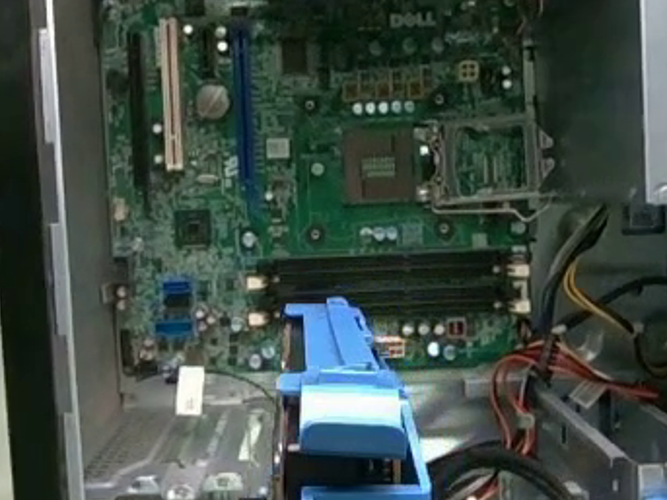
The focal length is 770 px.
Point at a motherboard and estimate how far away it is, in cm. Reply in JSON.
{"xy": [315, 146], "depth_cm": 45.0}
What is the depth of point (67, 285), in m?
0.305
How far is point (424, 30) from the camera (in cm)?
44.4
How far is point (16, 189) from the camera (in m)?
0.298
